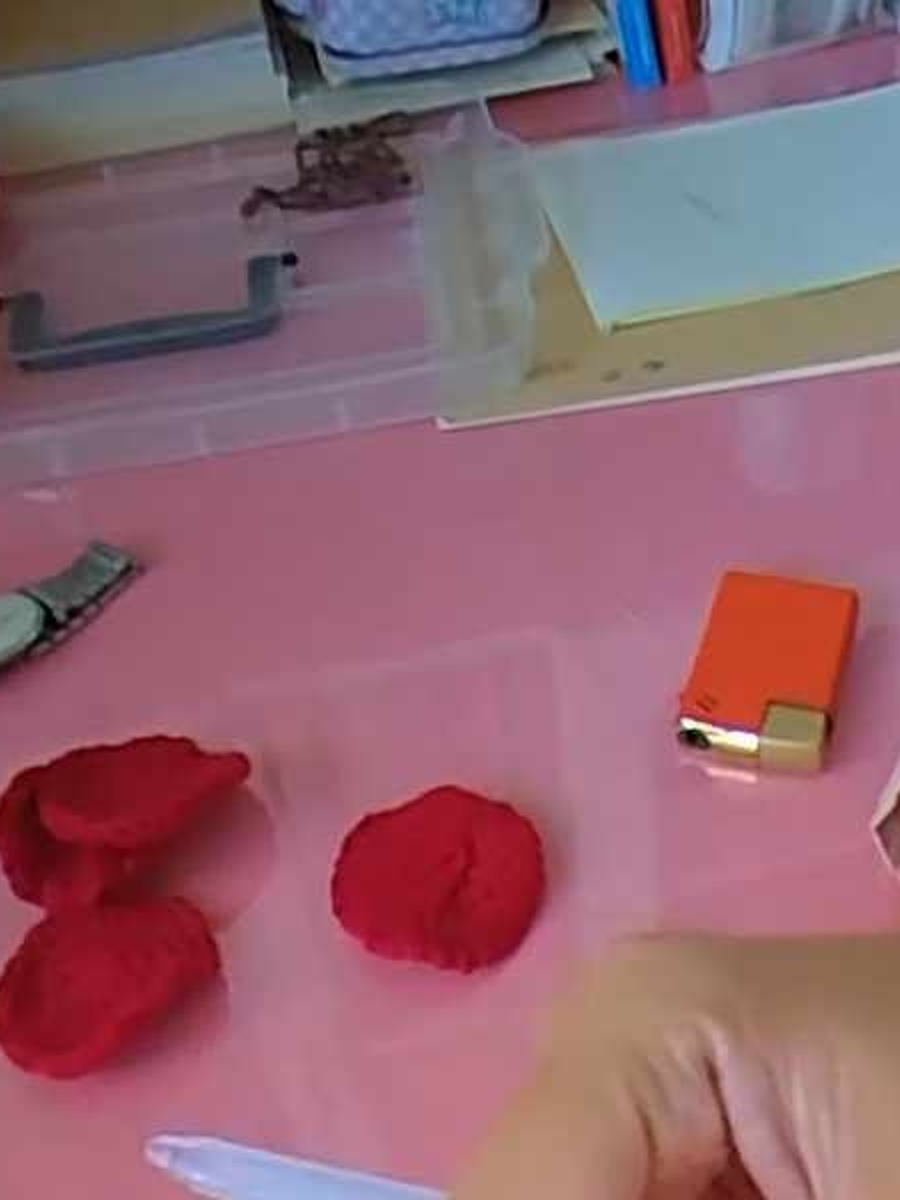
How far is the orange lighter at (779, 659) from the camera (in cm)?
35.8
